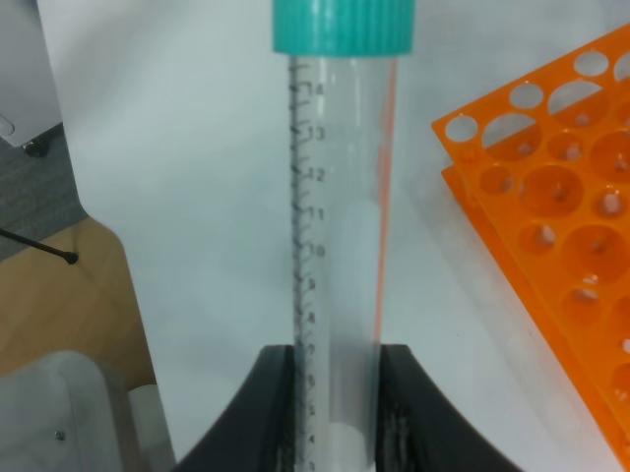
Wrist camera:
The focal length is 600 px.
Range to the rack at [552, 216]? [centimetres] Roughly 29.8 centimetres from the viewpoint.
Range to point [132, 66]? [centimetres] Roughly 50.0 centimetres from the viewpoint.
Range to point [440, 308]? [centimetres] Roughly 34.1 centimetres from the viewpoint.
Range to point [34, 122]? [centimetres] Roughly 157.7 centimetres from the viewpoint.
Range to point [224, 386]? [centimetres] Roughly 36.0 centimetres from the viewpoint.
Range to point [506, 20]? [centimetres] Roughly 40.8 centimetres from the viewpoint.
